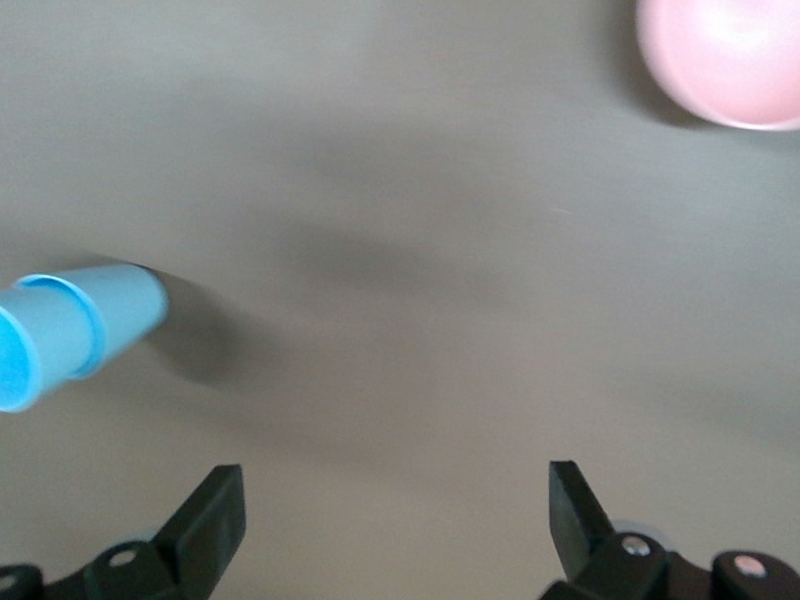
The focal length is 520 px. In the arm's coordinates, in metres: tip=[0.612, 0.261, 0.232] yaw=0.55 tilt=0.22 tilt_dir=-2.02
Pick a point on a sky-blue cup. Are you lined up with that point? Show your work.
Sky-blue cup: pixel (67, 321)
Spot straight below the gripper: (473, 287)
Error right in the image ≈ -0.251 m
Error up in the image ≈ -0.004 m
Image right, in the arm's axes = (cos(yaw), sin(yaw)) = (cos(0.55), sin(0.55)) = (0.853, 0.523)
Image up, in the arm's axes = (-sin(yaw), cos(yaw)) = (-0.523, 0.853)
Move = error right × image right + error up × image up = -0.251 × (0.853, 0.523) + (-0.004) × (-0.523, 0.853) = (-0.212, -0.135) m
Target = tip + move = (0.612, 0.261) + (-0.212, -0.135) = (0.400, 0.126) m
Distance to move = √((-0.212)² + (-0.135)²) = 0.251 m
Lined up (within 0.02 m)? 0.251 ≥ 0.02, so no
